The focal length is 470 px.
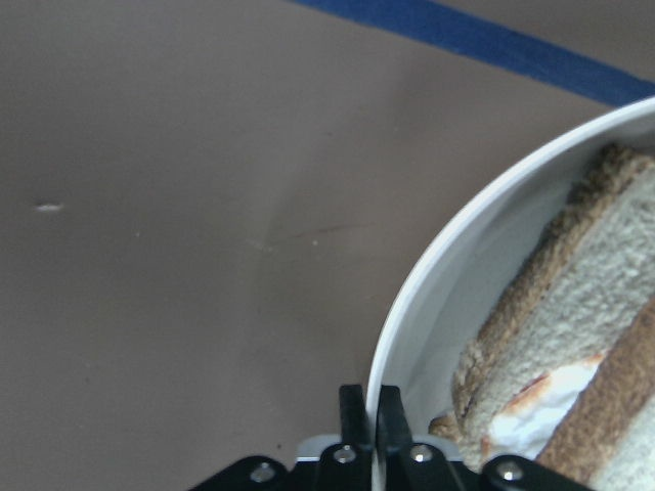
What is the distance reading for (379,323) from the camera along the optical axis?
163mm

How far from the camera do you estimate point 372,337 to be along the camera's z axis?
6.51 inches

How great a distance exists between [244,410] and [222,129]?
100 millimetres

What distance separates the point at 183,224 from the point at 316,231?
4.0 centimetres

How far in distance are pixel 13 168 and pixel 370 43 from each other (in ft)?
0.334

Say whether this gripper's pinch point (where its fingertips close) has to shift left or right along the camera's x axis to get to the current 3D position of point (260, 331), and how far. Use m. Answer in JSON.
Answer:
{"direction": "left", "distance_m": 0.036}

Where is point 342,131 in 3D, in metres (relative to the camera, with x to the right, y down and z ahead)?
(0.003, -0.033, 0.135)

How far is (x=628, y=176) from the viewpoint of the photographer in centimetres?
13.0

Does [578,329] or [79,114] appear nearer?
[79,114]

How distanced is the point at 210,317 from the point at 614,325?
12.9 cm

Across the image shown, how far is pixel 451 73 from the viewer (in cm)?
13.2

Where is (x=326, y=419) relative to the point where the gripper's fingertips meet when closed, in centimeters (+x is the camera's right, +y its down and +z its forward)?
(-1.4, 0.7, 1.8)

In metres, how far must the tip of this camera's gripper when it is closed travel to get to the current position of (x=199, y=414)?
0.060

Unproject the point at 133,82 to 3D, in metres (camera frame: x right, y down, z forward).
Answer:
(-0.051, -0.043, 0.123)

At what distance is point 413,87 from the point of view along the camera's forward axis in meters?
0.132

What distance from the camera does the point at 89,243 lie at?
0.456 ft

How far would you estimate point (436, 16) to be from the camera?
0.125m

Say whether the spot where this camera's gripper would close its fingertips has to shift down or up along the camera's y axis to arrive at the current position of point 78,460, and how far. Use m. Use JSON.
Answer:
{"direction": "down", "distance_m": 0.020}

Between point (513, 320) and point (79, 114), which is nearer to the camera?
point (79, 114)

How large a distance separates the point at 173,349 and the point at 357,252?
69 mm

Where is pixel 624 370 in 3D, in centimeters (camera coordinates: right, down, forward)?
(8.4, 3.5, 13.5)

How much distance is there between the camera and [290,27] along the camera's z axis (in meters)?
0.122

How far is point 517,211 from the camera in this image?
141 mm
